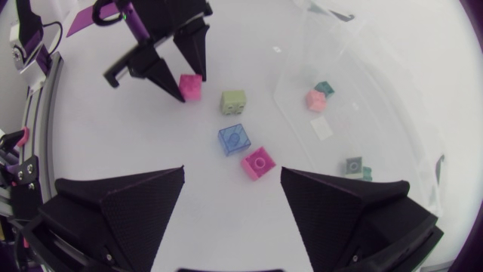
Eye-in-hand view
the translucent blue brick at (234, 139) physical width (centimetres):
3.3
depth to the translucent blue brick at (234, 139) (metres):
0.216
